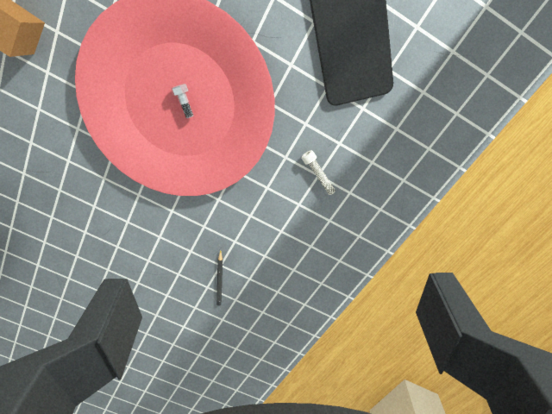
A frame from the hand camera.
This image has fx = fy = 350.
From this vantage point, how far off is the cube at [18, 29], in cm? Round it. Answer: 34
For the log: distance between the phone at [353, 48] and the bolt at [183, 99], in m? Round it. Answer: 0.19
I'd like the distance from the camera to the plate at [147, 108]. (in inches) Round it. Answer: 16
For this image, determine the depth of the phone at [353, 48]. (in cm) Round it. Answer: 36
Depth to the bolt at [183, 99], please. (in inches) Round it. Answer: 15
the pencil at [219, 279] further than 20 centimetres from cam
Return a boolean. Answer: true
